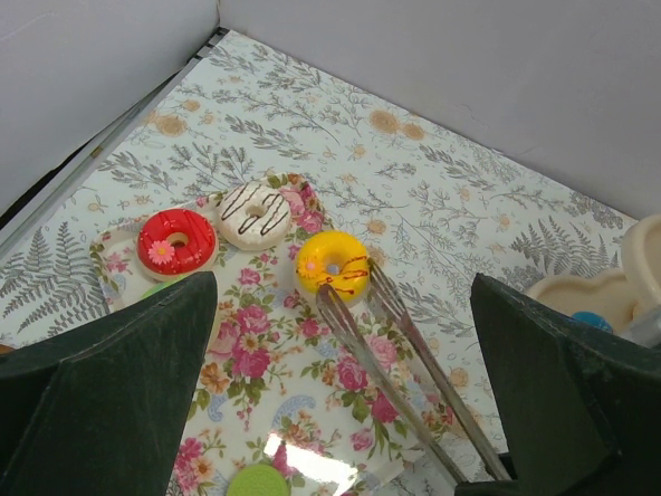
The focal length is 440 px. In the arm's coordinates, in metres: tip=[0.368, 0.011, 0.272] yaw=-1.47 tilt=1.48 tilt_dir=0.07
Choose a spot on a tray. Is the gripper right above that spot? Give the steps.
Tray: at (284, 400)
Where the gripper would land: (260, 424)
Error right in the picture ≈ 0.017 m
Error up in the picture ≈ 0.019 m
Picture right, in the arm's axes = (cos(yaw), sin(yaw)) = (cos(-1.47), sin(-1.47)) = (0.101, -0.995)
Picture up, in the arm's axes = (-sin(yaw), cos(yaw)) = (0.995, 0.101)
Move = error right * picture right + error up * picture up = 0.017 * (0.101, -0.995) + 0.019 * (0.995, 0.101) = (0.021, -0.015) m
Target = tip + move = (0.368, 0.011) + (0.021, -0.015) = (0.389, -0.004) m
Distance to move = sqrt(0.021^2 + (-0.015)^2) = 0.026 m
Lined up (within 0.02 m)? 0.026 >= 0.02, so no
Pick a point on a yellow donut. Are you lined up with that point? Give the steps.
Yellow donut: at (326, 250)
Where the gripper would land: (260, 424)
Error right in the picture ≈ 0.035 m
Error up in the picture ≈ 0.133 m
Picture right, in the arm's axes = (cos(yaw), sin(yaw)) = (cos(-1.47), sin(-1.47)) = (0.101, -0.995)
Picture up, in the arm's axes = (-sin(yaw), cos(yaw)) = (0.995, 0.101)
Move = error right * picture right + error up * picture up = 0.035 * (0.101, -0.995) + 0.133 * (0.995, 0.101) = (0.136, -0.021) m
Target = tip + move = (0.368, 0.011) + (0.136, -0.021) = (0.504, -0.010) m
Distance to move = sqrt(0.136^2 + (-0.021)^2) = 0.138 m
Lined up (within 0.02 m)? 0.138 >= 0.02, so no
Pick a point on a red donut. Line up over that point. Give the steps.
Red donut: at (176, 244)
Where the gripper would land: (260, 424)
Error right in the picture ≈ -0.091 m
Error up in the picture ≈ 0.133 m
Picture right, in the arm's axes = (cos(yaw), sin(yaw)) = (cos(-1.47), sin(-1.47)) = (0.101, -0.995)
Picture up, in the arm's axes = (-sin(yaw), cos(yaw)) = (0.995, 0.101)
Move = error right * picture right + error up * picture up = -0.091 * (0.101, -0.995) + 0.133 * (0.995, 0.101) = (0.123, 0.104) m
Target = tip + move = (0.368, 0.011) + (0.123, 0.104) = (0.491, 0.115) m
Distance to move = sqrt(0.123^2 + 0.104^2) = 0.161 m
Already lined up (within 0.02 m)? 0.161 >= 0.02, so no
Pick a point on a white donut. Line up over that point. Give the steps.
White donut: at (254, 213)
Where the gripper would land: (260, 424)
Error right in the picture ≈ -0.030 m
Error up in the picture ≈ 0.176 m
Picture right, in the arm's axes = (cos(yaw), sin(yaw)) = (cos(-1.47), sin(-1.47)) = (0.101, -0.995)
Picture up, in the arm's axes = (-sin(yaw), cos(yaw)) = (0.995, 0.101)
Move = error right * picture right + error up * picture up = -0.030 * (0.101, -0.995) + 0.176 * (0.995, 0.101) = (0.172, 0.048) m
Target = tip + move = (0.368, 0.011) + (0.172, 0.048) = (0.540, 0.059) m
Distance to move = sqrt(0.172^2 + 0.048^2) = 0.179 m
Already lined up (within 0.02 m)? 0.179 >= 0.02, so no
